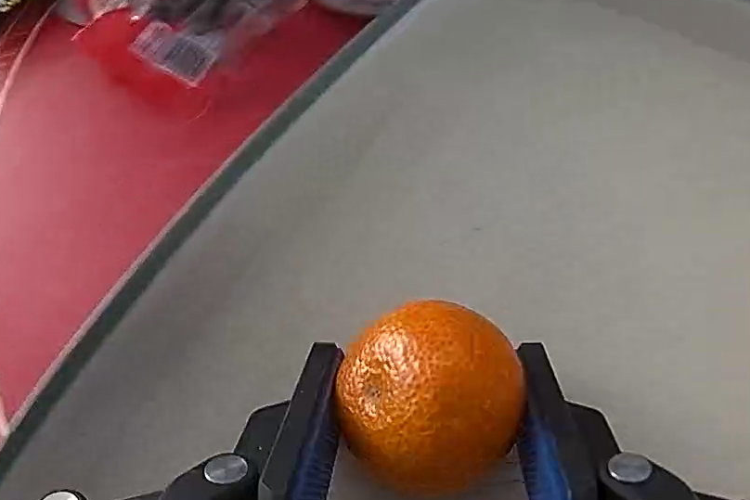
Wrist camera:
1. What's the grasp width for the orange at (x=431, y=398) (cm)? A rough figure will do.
4cm wide.
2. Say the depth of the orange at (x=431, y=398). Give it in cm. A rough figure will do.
9cm or so.
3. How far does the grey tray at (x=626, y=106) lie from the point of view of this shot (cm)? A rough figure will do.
About 19cm.
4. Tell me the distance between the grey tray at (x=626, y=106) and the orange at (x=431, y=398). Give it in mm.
I get 138mm.
